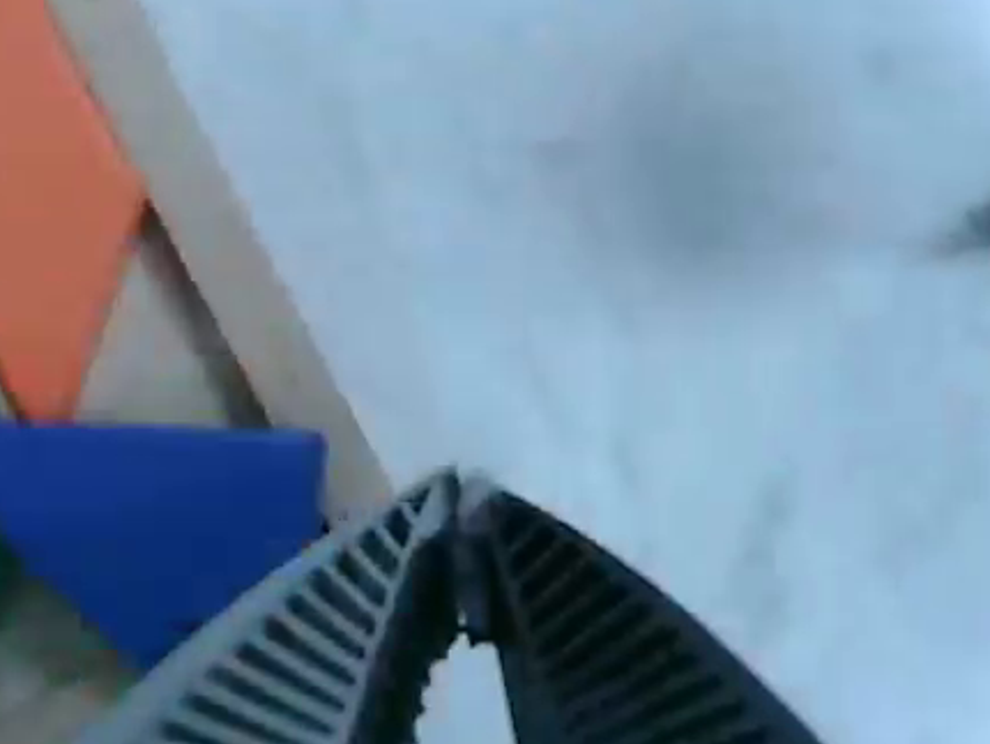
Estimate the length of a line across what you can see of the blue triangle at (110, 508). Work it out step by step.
Real span ≈ 2.5 cm
Opposite edges: (106, 639), (114, 428)
Apparent span = √((114 - 106)² + (639 - 428)²) = 211 px
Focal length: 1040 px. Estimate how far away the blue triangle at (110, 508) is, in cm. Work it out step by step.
Distance from the camera = focal length × real span / apparent span = 1040 × 2.5 / 211 = 12.3 cm
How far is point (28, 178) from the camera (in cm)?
12.8
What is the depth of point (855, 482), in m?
0.165
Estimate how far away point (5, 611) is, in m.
0.128
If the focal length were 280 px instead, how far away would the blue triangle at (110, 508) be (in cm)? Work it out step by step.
Distance from the camera = focal length × real span / apparent span = 280 × 2.5 / 211 = 3.3 cm
